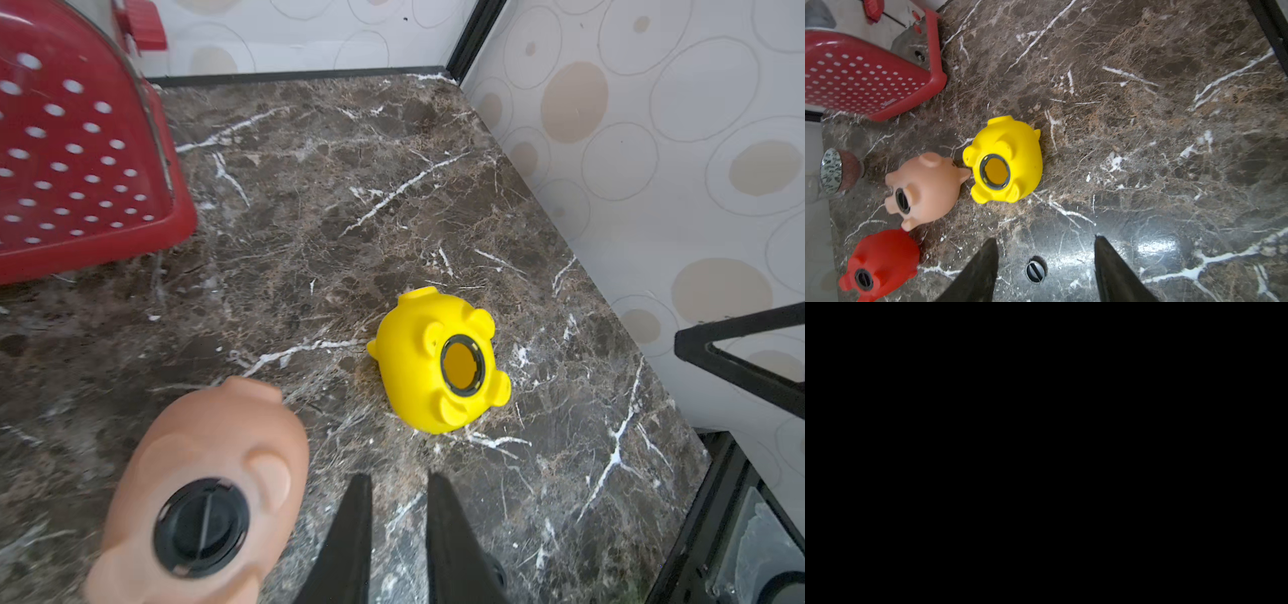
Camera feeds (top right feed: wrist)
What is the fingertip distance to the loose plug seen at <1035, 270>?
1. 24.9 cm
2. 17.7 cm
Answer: 1.
